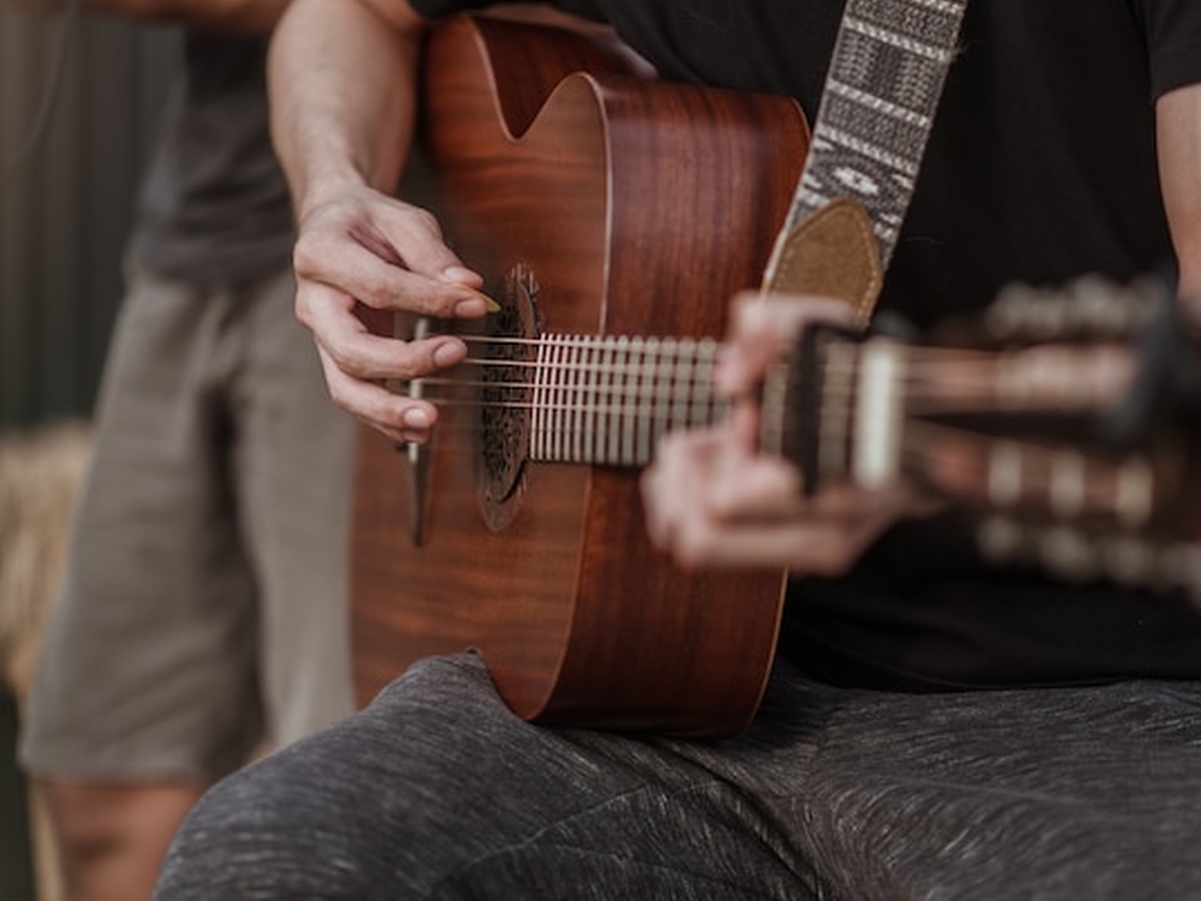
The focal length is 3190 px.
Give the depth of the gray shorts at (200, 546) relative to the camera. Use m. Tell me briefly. I'd say 2.46m.
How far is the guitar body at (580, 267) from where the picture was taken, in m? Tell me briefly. Close to 1.68m.
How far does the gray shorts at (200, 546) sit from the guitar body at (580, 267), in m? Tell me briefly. It's about 0.86m.
